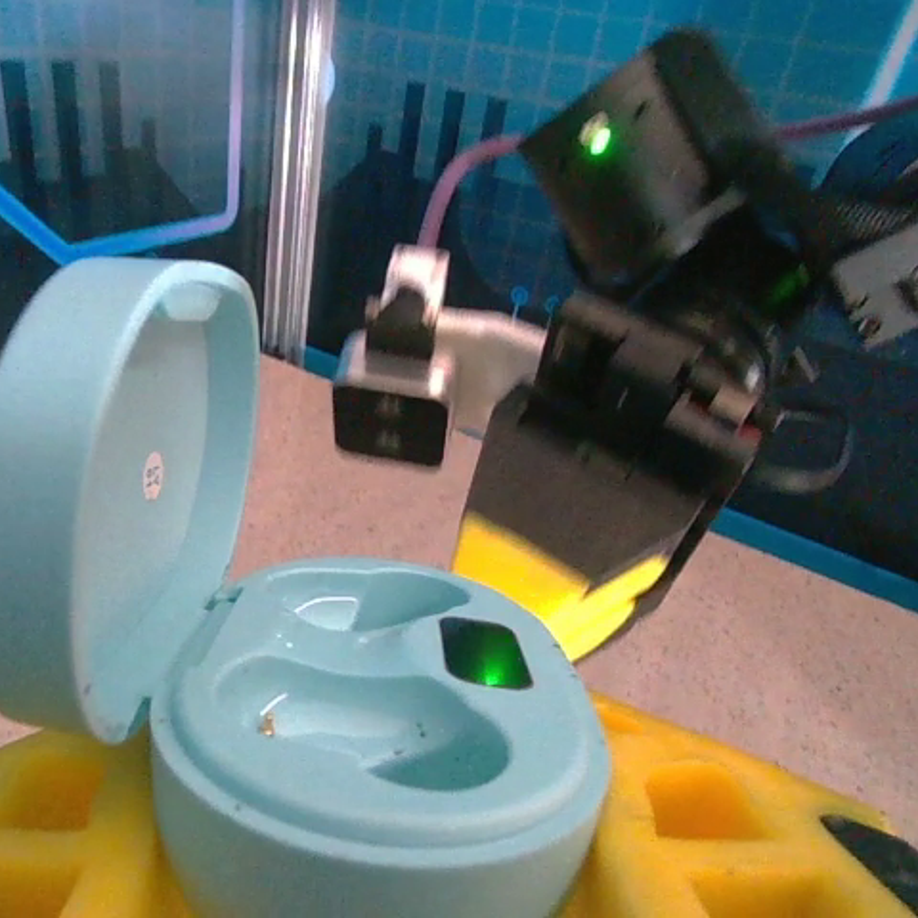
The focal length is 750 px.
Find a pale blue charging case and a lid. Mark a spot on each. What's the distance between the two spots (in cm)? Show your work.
Pale blue charging case: at (339, 775), depth ~ 5.2 cm
Lid: at (64, 482), depth ~ 5.0 cm
Difference in the image plane ~ 2.8 cm
Depth difference = 5.2 - 5.0 = 0.2 cm
Total distance = sqrt(difference in the image plane**2 + depth difference**2) = sqrt(2.8**2 + 0.2**2) = 2.8 cm
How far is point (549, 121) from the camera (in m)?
0.245
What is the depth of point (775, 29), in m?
0.543
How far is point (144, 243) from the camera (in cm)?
68.6
